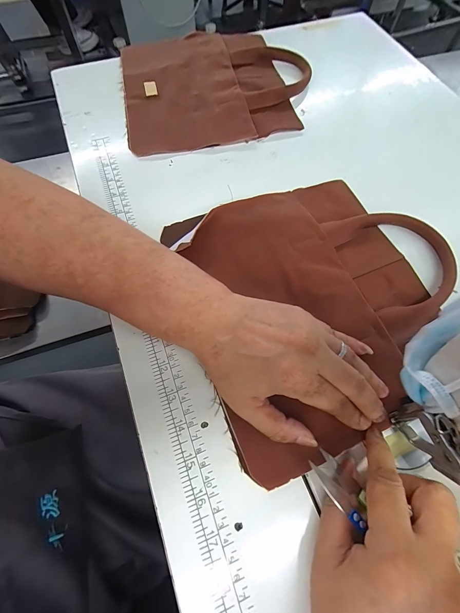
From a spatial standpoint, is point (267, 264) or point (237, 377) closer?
point (237, 377)

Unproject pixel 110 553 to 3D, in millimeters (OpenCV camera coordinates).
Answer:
(-122, 252, 292)

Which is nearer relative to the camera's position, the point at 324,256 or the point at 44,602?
the point at 44,602

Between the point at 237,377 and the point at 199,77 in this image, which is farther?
the point at 199,77

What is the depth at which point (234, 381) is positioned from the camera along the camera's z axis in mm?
206

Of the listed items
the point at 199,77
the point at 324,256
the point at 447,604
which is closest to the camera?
the point at 447,604

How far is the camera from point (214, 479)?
0.210 metres

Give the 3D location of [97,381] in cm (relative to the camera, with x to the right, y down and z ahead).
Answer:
(-16.1, 9.0, 34.5)

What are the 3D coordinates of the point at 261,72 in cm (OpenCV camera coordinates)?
(4.6, -34.5, 42.0)

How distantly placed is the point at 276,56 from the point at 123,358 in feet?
1.617

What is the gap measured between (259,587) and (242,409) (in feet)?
0.360

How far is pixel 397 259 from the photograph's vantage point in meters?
0.287

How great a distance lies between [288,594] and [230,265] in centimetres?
25.3

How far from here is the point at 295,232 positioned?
0.964 feet

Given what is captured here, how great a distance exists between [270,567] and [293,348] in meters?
0.146

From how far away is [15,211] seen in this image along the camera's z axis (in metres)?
0.200

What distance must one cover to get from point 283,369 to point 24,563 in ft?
0.645

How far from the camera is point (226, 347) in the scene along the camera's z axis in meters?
0.207

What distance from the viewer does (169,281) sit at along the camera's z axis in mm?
212

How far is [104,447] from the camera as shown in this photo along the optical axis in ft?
0.954

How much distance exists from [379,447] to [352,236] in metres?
0.198

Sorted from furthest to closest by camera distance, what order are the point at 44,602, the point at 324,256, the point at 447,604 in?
the point at 324,256, the point at 44,602, the point at 447,604

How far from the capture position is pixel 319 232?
29.5cm
